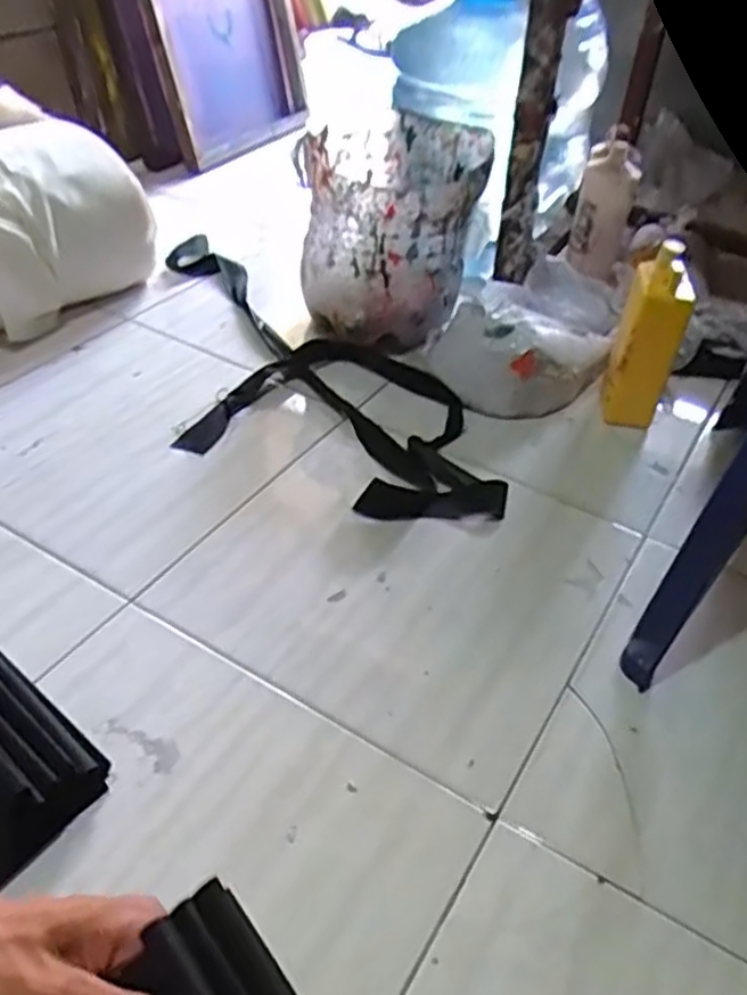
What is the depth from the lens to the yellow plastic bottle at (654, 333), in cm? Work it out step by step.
Opposite edges: (679, 240), (619, 427)
Actual size across the line of sight ≈ 23.9 cm
Size in the image = √((679 - 619)² + (427 - 240)²) = 196 px
Focal length ≈ 790 px
Distance = focal length × actual size / size in the image = 790 × 23.9 / 196 = 96.3 cm
